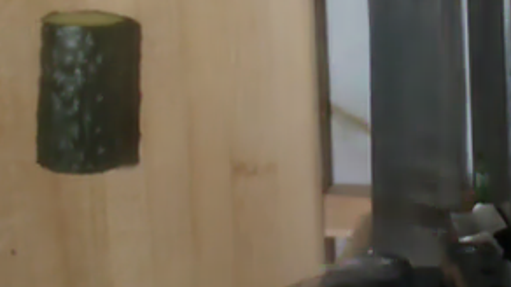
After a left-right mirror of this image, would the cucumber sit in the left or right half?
right
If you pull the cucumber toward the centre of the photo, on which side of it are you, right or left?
right
